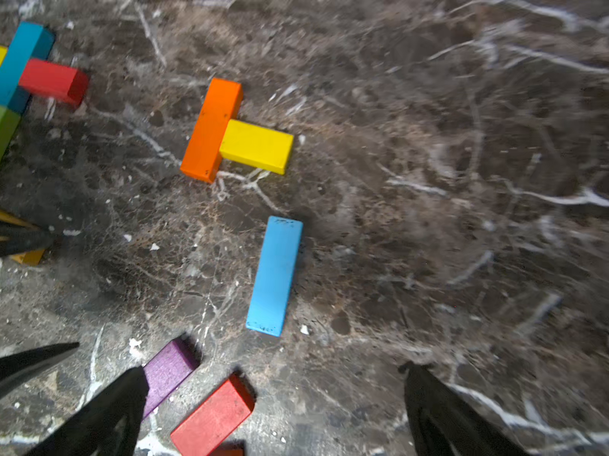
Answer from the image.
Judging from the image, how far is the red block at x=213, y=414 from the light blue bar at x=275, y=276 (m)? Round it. 0.11
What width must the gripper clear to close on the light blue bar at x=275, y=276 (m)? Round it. 0.03
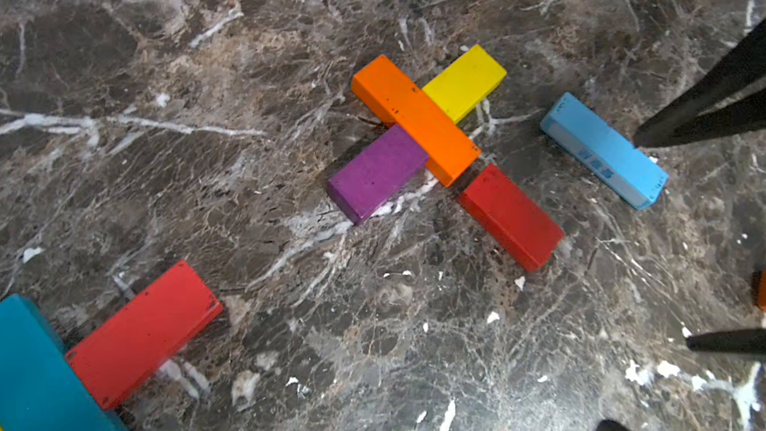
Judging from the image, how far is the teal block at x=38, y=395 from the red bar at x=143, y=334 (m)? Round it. 0.04
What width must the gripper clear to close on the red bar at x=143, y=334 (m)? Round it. 0.03
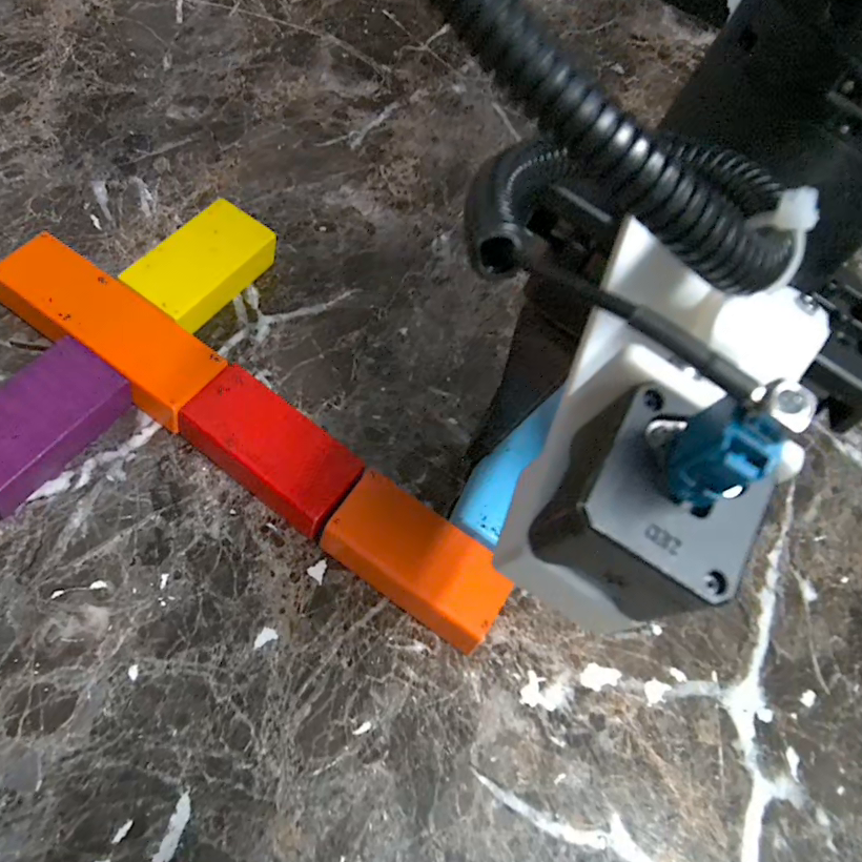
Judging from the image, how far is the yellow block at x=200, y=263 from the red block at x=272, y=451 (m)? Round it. 0.08
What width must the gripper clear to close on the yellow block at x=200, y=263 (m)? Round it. 0.03
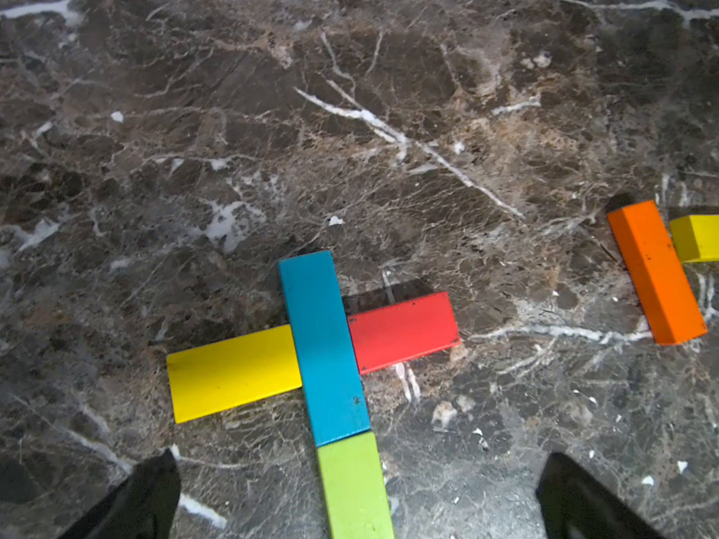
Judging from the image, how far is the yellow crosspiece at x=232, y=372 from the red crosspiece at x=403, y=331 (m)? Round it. 0.09
